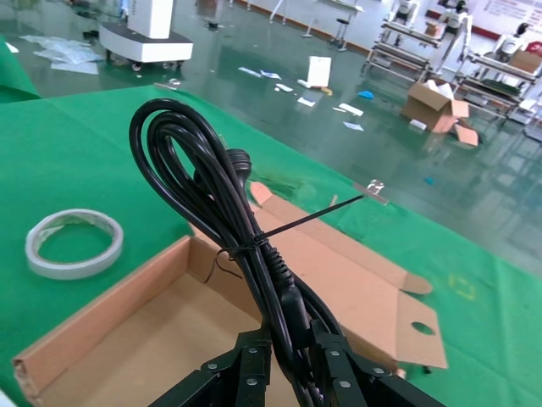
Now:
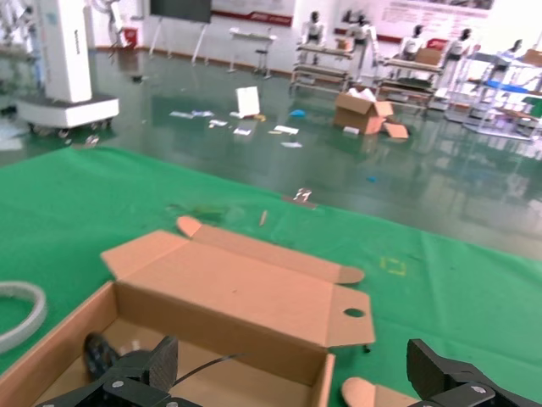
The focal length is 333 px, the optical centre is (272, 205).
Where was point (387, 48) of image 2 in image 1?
[480, 43]
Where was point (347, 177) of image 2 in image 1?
[402, 173]
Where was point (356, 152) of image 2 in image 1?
[416, 148]
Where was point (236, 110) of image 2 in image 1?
[304, 79]
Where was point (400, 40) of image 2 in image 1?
[497, 36]
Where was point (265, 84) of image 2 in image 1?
[338, 56]
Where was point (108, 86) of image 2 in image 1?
[184, 27]
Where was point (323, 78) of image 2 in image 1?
[400, 62]
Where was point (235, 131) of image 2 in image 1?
[299, 100]
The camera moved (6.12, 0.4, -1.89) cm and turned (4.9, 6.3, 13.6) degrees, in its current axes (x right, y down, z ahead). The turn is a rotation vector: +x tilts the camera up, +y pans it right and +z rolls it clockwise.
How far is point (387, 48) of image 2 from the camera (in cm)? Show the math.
Same point in image 1: (480, 43)
Lens distortion: small
Corrected for the turn = (480, 43) rotated by (-4.9, -6.3, -13.6) degrees = (390, 48)
Disparity in x = 390 - 387 = 3 px, too small to triangulate
Depth by eye ≈ 628.7 cm
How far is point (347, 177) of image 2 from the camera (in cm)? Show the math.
Same point in image 1: (402, 173)
Lens distortion: small
Corrected for the turn = (402, 173) rotated by (-4.9, -6.3, -13.6) degrees = (354, 178)
Disparity in x = 354 - 347 = 7 px, too small to triangulate
Depth by eye ≈ 304.7 cm
